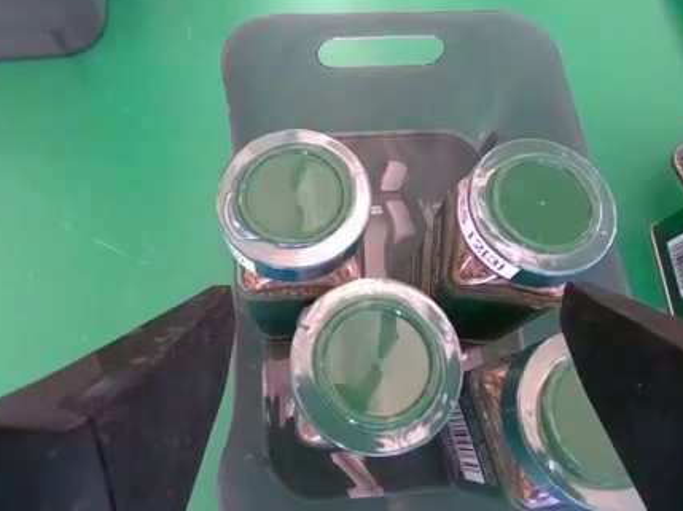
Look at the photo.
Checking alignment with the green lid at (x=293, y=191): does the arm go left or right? Left
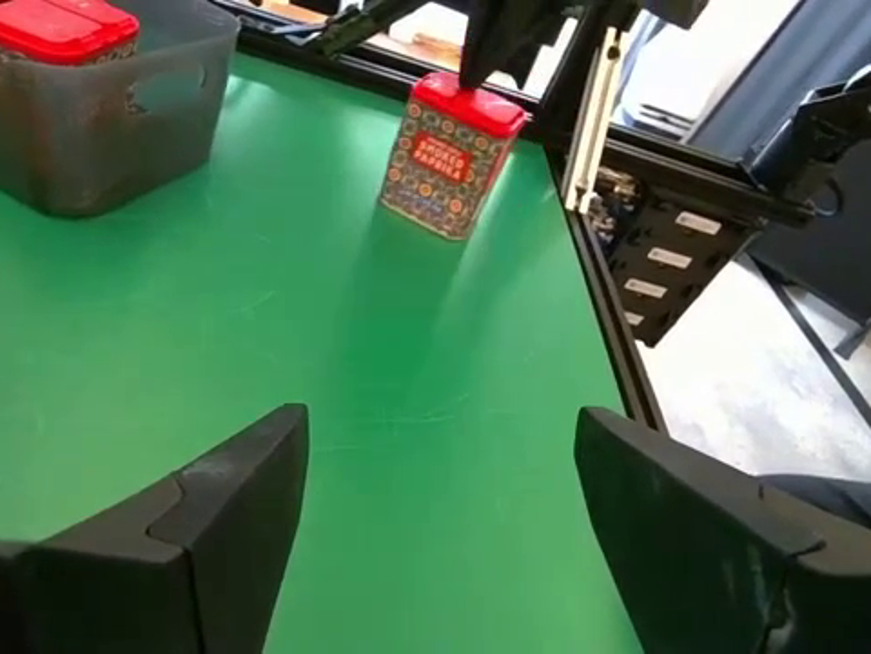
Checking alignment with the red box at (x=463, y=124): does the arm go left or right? Right
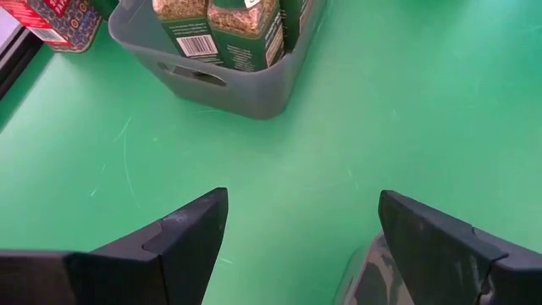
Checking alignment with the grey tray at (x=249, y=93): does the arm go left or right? Left
